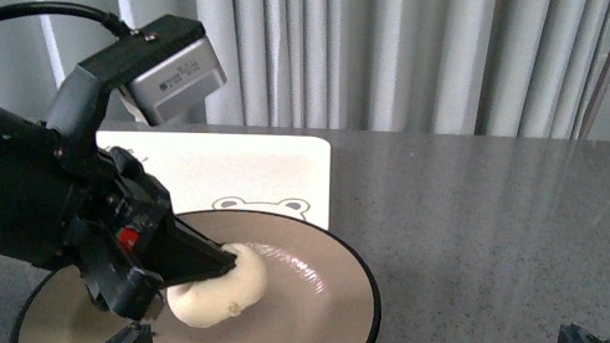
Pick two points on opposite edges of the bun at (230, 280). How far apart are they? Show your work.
Actual size ≈ 6.4 cm
Opposite edges: (179, 320), (261, 257)
Size in pixels = √((261 - 179)² + (320 - 257)²) = 103 px
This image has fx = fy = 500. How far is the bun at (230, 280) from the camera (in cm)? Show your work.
Depth = focal length · actual size / size in pixels = 500 · 6.4 / 103 = 31.1 cm
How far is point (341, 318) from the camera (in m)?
0.306
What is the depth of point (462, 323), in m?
0.360
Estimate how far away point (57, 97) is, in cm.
22.0
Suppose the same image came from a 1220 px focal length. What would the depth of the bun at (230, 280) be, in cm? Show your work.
Depth = focal length · actual size / size in pixels = 1220 · 6.4 / 103 = 75.8 cm
